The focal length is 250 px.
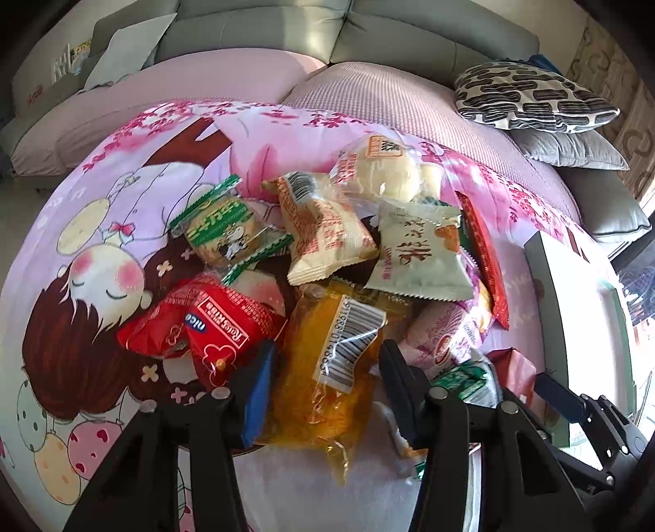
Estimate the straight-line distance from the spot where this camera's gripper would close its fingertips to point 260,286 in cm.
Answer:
6.2

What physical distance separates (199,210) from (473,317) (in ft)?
0.64

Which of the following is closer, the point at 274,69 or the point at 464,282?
the point at 464,282

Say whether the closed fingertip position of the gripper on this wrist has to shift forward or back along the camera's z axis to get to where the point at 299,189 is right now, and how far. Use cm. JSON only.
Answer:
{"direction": "forward", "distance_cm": 2.9}

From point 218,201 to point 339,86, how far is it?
0.39 meters

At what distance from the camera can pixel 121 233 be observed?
0.15m

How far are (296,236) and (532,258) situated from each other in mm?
252

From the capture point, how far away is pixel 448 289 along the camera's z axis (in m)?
0.13

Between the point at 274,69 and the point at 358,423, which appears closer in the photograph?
the point at 358,423

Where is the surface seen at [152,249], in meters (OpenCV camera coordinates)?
(-0.132, -0.025, 0.157)

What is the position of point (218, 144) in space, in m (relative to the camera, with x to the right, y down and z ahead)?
(-0.111, -0.141, 0.214)

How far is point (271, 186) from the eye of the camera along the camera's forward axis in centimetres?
17.6

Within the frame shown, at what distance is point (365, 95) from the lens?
351mm

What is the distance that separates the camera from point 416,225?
6.32 inches

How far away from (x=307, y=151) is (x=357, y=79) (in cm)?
33.3

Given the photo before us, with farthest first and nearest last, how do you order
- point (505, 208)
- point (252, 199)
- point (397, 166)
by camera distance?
1. point (505, 208)
2. point (252, 199)
3. point (397, 166)

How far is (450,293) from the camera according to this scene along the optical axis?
13.1 centimetres

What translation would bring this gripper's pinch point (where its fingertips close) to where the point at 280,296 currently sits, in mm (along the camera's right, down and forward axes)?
(-29, -25, 29)

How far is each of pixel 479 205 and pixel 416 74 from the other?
708 mm

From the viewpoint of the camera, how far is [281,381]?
103 mm

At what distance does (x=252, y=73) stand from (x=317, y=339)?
60.5cm

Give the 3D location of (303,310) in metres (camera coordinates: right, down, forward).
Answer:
(-0.011, 0.014, 0.122)

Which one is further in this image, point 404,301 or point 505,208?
point 505,208

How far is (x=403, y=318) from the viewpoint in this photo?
135mm

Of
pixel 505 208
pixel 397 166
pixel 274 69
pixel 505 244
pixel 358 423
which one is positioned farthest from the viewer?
pixel 274 69

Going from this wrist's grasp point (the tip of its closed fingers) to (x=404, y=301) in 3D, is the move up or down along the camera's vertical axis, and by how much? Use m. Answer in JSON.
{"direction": "up", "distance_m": 0.023}

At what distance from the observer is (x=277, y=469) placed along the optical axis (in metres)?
0.11
